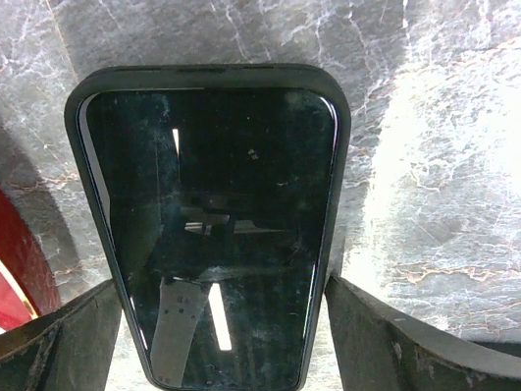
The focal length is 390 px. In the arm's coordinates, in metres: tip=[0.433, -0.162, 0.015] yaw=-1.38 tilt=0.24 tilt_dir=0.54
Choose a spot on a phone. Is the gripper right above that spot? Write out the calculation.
Phone: pixel (214, 196)
Spot straight below the gripper: (225, 285)
Offset right in the picture ≈ -0.001 m
Offset up in the picture ≈ 0.046 m
Picture right, in the arm's axes = (cos(yaw), sin(yaw)) = (cos(-1.38), sin(-1.38)) = (0.190, -0.982)
Picture up, in the arm's axes = (-sin(yaw), cos(yaw)) = (0.982, 0.190)
Move = offset right × picture right + offset up × picture up = -0.001 × (0.190, -0.982) + 0.046 × (0.982, 0.190) = (0.045, 0.010) m
Goal = tip + move = (0.433, -0.162) + (0.045, 0.010) = (0.478, -0.152) m
Length of the move = √(0.045² + 0.010²) = 0.046 m
Lined up (within 0.02 m)? 0.046 ≥ 0.02, so no
